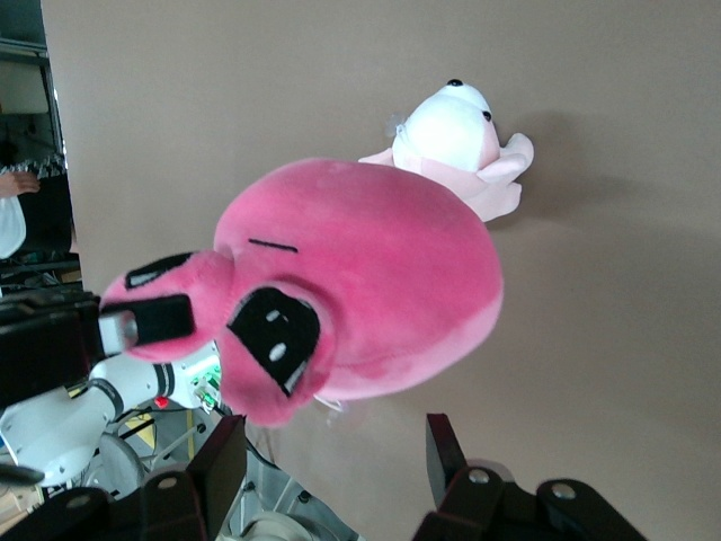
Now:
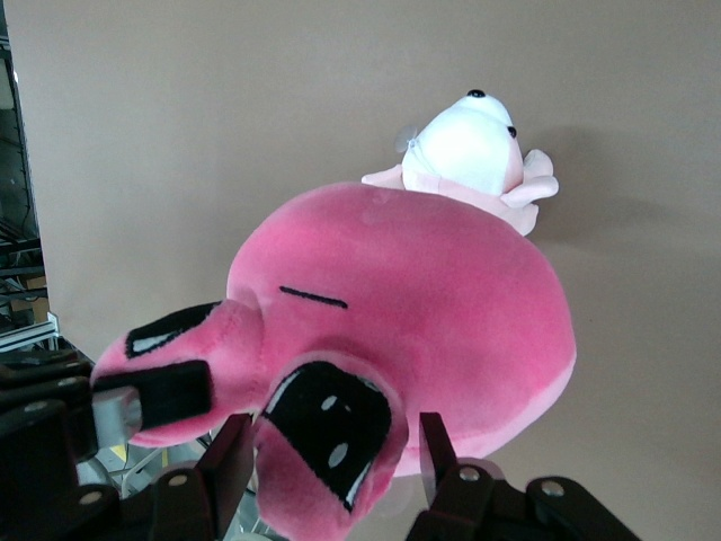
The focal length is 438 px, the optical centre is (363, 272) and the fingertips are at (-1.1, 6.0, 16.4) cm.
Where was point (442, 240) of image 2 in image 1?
[378, 199]
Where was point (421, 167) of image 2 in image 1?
[407, 149]
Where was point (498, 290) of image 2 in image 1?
[423, 238]
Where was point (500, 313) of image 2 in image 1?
[423, 257]
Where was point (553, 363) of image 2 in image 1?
[473, 300]
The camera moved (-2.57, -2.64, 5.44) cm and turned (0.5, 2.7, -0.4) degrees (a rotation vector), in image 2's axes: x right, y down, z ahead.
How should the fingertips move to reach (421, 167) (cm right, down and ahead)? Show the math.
Match in image 1: (407, 149)
Lens distortion: small
Without the rotation = (407, 149) rotated by (-0.5, -2.7, 0.4) degrees = (387, 154)
Shift in x = 387 - 421 = -34 px
Pixels from centre = 387 - 363 = 24 px
Depth = (focal length · move right - pixels from centre · move ahead) / shift = (438 · (-2.57) - 24 · 5.44) / (-34) = (-1125.66 - 130.56) / (-34) = -1256.22 / (-34) = 36.9 cm
Right of the camera = (x - centre x) · depth / focal length = (421 - 363) · 36.9 / 438 = 4.9 cm
Down from the camera = (y - centre y) · depth / focal length = (167 - 272) · 36.9 / 438 = -8.8 cm
From the fingertips = (right, down, depth) - fingertips = (4.9, -8.8, 36.9) - (-1.1, 6.0, 16.4) = (6.0, -14.8, 20.5) cm
Between the fingers? no
